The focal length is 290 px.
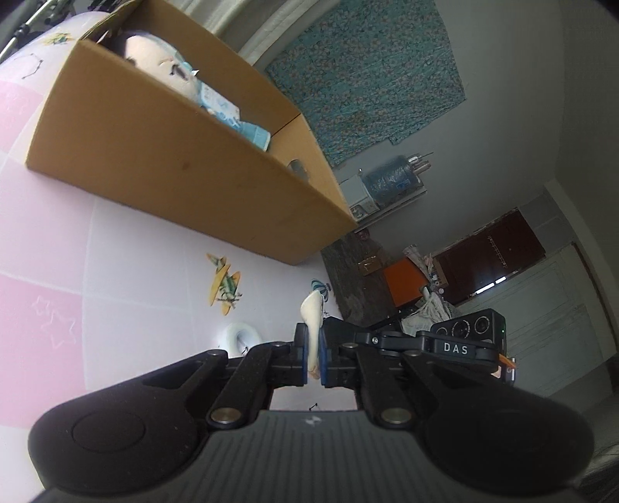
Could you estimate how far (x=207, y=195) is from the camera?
24.8 cm

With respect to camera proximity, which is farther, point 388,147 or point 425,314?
point 388,147

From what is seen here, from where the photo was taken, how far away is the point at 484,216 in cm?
342.4

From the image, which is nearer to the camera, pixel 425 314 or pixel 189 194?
pixel 189 194

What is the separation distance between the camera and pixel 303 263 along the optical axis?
0.453 metres

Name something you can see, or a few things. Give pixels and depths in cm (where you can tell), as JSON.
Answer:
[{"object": "cardboard box", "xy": [174, 170], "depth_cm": 20.8}, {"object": "doll", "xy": [166, 66]}, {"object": "small cream soft toy", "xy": [312, 310]}]

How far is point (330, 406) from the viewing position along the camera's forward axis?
32.3 centimetres

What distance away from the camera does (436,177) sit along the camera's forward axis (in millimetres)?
2512

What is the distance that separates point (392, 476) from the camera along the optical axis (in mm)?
42

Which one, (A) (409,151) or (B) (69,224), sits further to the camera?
(A) (409,151)

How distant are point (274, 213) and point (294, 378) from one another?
9.16 inches

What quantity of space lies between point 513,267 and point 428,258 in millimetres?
1510

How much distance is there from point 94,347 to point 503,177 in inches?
144.76

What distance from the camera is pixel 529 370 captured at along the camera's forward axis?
9.274 ft

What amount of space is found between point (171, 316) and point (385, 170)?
2.260m

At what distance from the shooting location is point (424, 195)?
2724 millimetres

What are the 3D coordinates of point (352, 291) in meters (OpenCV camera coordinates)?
(0.295, 0.174, 1.987)

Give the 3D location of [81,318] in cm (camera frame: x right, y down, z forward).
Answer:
(-15.3, 3.5, 14.6)
